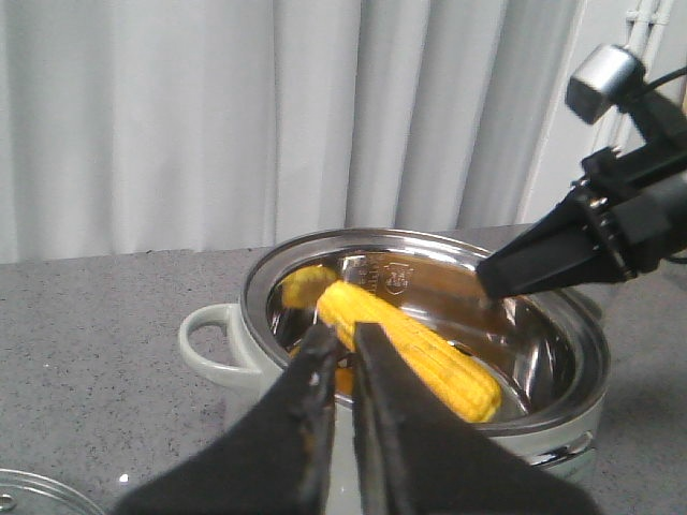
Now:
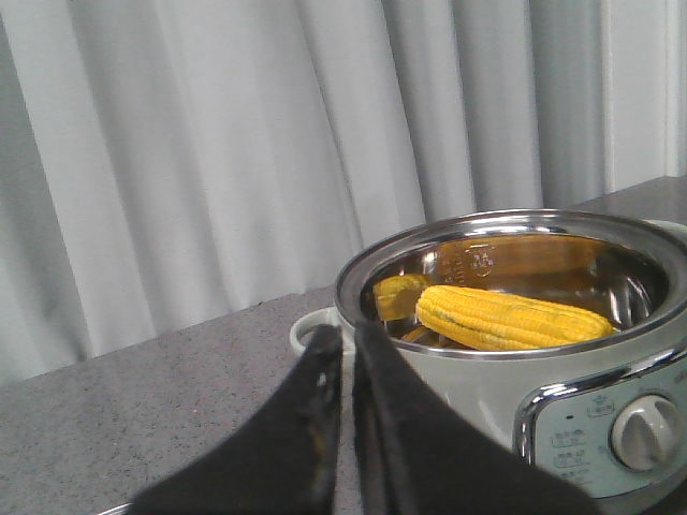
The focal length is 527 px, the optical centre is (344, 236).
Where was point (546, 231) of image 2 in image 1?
[473, 269]
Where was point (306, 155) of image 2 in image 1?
[241, 108]
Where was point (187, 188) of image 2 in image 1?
[94, 105]
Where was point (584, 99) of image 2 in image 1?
[522, 131]
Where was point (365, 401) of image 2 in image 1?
on the gripper
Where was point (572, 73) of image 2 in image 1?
[520, 103]
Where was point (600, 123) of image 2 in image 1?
[529, 158]
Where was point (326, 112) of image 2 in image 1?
[275, 67]
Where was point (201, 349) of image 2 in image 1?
[68, 290]
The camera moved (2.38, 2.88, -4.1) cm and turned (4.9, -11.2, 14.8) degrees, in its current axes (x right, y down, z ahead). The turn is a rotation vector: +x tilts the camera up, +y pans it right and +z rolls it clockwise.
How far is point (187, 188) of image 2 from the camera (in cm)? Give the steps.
Same point in image 1: (94, 105)
Lens distortion: small
With the camera's turn undone = (94, 105) rotated by (-4.9, 11.2, -14.8) degrees = (195, 209)
Disparity in y = 209 - 188 = 21 px
Pixels from centre = 209 - 236 = -27 px
Depth = (focal length * move down - pixels from centre * move ahead) / disparity = (527 * 2.88 - (-27) * (-4.1)) / 21 = (1517.76 - 110.7) / 21 = 1407.06 / 21 = 67.0 cm
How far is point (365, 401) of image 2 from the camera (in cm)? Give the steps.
Same point in image 1: it moves with the camera, so can't triangulate
Depth by eye ~ 8.7 cm
